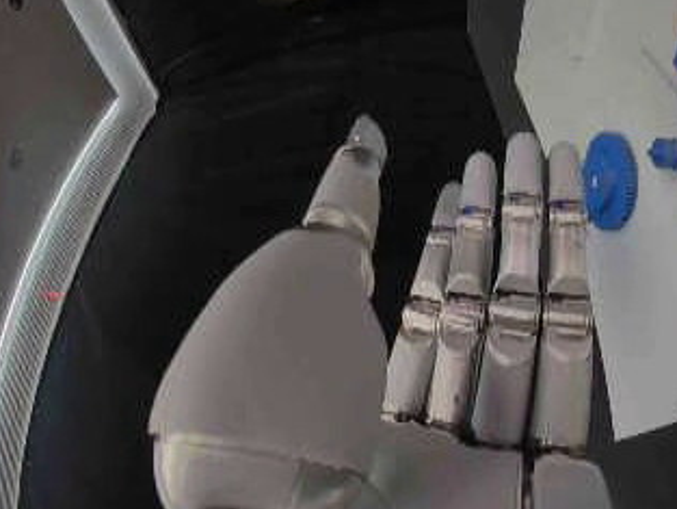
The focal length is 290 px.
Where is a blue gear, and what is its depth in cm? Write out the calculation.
Position in the image: (608, 183)
Opposite edges: (609, 133), (609, 230)
Span in the image = 230 - 133 = 97 px
True span ≈ 5.8 cm
Depth = focal length × true span / span in the image = 290 × 5.8 / 97 = 17.3 cm
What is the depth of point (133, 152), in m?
1.410
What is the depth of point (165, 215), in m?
1.100
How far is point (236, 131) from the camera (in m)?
1.216
